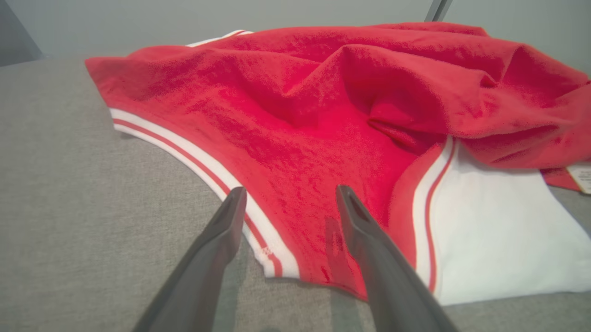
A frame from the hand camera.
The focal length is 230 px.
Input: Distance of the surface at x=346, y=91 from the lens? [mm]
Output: Approximately 165 mm
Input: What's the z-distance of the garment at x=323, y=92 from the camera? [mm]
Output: Approximately 155 mm
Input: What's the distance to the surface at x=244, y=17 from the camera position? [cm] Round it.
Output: Approximately 49 cm
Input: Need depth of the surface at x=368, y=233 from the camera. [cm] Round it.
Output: Approximately 8 cm
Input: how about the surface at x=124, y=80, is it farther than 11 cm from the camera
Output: Yes
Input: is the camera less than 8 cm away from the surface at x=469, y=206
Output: No
